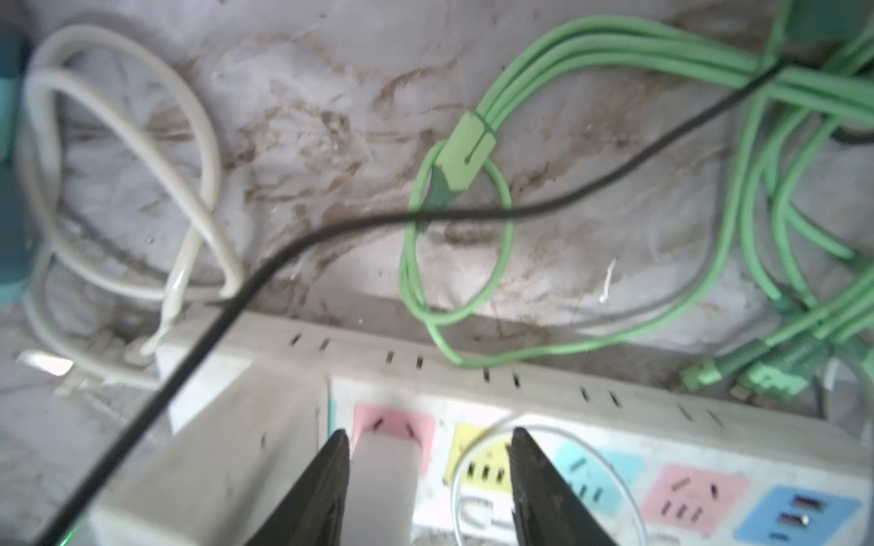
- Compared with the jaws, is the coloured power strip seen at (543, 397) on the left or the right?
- Should be right.
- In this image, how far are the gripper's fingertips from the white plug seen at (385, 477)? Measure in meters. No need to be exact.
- Roughly 0.03 meters.
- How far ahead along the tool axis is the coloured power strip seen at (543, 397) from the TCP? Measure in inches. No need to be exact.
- The coloured power strip seen at (543, 397) is 1 inch ahead.
